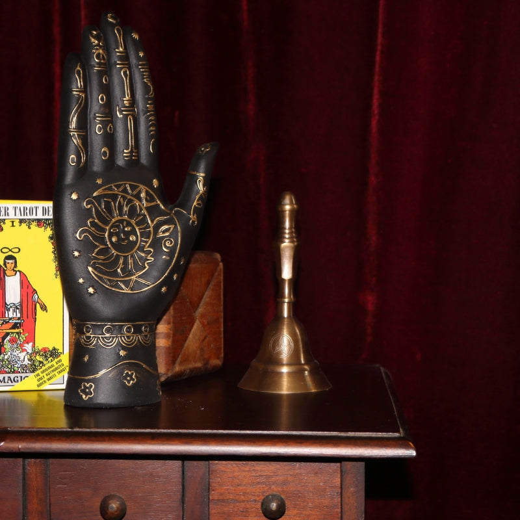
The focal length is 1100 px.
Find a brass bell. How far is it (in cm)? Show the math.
Pixel: (285, 328)
Endpoints: (283, 392), (287, 192)
Span in pixels = √((287 - 283)² + (392 - 192)²) = 200 px
Real span ≈ 13.3 cm
Distance from the camera = focal length × real span / span in pixels = 1100 × 13.3 / 200 = 73.2 cm
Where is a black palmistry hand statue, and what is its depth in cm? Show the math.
Pixel: (118, 219)
Endpoints: (112, 14), (121, 404)
Span in pixels = √((121 - 112)² + (404 - 14)²) = 390 px
Real span ≈ 24.1 cm
Distance from the camera = focal length × real span / span in pixels = 1100 × 24.1 / 390 = 68.0 cm
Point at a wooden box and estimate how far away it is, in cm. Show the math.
Pixel: (192, 322)
Endpoints: (173, 379), (214, 253)
Span in pixels = √((214 - 173)² + (379 - 253)²) = 133 px
Real span ≈ 9.2 cm
Distance from the camera = focal length × real span / span in pixels = 1100 × 9.2 / 133 = 76.1 cm
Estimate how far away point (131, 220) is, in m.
0.677
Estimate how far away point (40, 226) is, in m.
0.729
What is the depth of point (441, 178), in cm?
83.2
